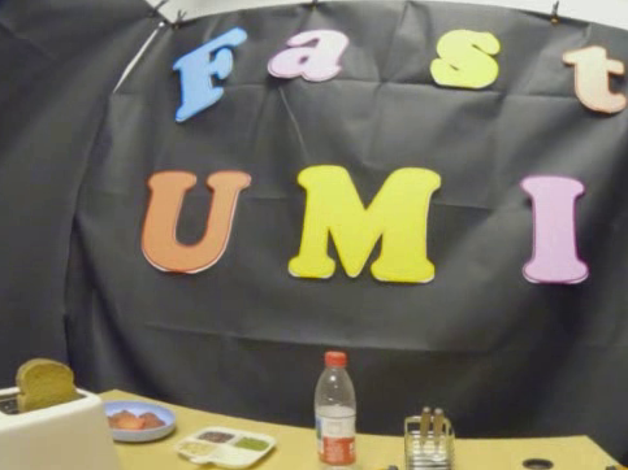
[request] what depth is pixel [377, 316] at
Give it in inches.
[reply] Approximately 38.4 inches.
[request] Give the depth of pixel [555, 168] relative to the camera. Give it in inches.
[reply] Approximately 37.4 inches.
[request] Work out how far pixel [598, 435] is from the camera's viewpoint. Give it in inches.
[reply] Approximately 29.6 inches.
[request] Quick one: depth of pixel [473, 390]? Give it in inches.
[reply] Approximately 34.6 inches.
[request] Say the depth of pixel [498, 238]. Give it in inches.
[reply] Approximately 37.4 inches.
[request] Estimate the distance between the camera and pixel [473, 199]. Give it in inches.
[reply] Approximately 39.2 inches.
